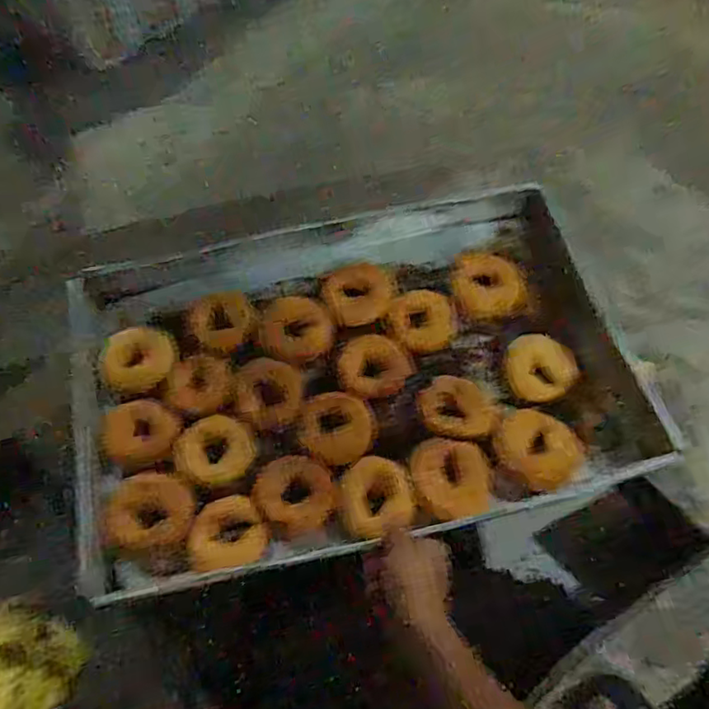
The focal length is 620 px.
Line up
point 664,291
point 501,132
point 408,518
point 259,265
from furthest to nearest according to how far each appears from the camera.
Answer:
point 501,132 → point 664,291 → point 259,265 → point 408,518

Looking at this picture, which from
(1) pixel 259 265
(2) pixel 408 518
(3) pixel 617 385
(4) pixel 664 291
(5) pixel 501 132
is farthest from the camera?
(5) pixel 501 132

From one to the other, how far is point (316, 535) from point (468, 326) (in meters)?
0.311

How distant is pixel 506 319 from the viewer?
2.499ft

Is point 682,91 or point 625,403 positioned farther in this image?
point 682,91

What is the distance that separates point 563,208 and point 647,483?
505 millimetres

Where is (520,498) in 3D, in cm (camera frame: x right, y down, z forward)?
(17.9, 15.5, 66.7)

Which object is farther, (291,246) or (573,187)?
(573,187)

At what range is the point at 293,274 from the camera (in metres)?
0.812

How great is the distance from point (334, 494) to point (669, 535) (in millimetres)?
374

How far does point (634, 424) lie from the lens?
69.9 centimetres

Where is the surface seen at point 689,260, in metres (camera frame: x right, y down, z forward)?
(0.499, -0.139, 0.919)

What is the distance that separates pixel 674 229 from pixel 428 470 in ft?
1.847

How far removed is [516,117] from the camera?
107.1 cm

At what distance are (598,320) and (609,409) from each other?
0.343ft

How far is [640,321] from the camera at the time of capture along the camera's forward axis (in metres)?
0.975

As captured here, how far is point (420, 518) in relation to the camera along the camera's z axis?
2.130 ft

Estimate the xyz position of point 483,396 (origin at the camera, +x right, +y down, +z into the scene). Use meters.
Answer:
(0.151, 0.050, 0.723)

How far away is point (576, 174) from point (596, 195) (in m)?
0.047

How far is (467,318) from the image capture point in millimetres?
767

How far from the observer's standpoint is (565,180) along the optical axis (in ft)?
3.307

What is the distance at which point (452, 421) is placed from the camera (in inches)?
27.62
